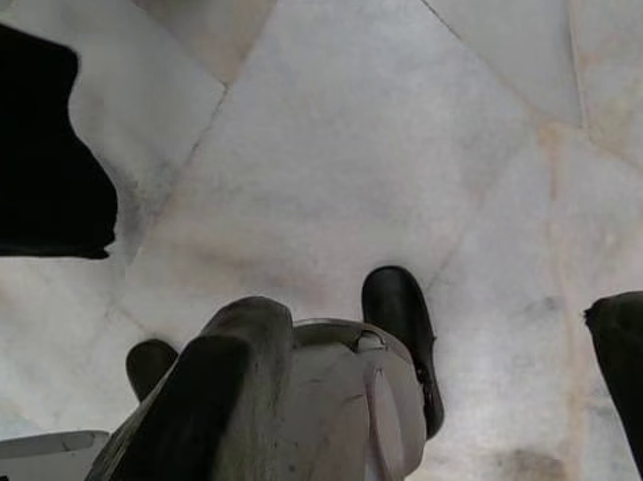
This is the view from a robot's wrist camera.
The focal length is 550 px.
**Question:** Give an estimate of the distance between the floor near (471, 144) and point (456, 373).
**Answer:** 262 mm.

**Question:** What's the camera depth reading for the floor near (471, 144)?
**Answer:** 590 mm.

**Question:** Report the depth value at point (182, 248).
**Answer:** 679 mm.

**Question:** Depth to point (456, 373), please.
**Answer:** 622 mm.

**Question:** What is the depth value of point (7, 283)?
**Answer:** 737 mm.

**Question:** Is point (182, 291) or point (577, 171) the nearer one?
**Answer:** Point (577, 171).

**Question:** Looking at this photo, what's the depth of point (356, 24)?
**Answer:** 605 mm.

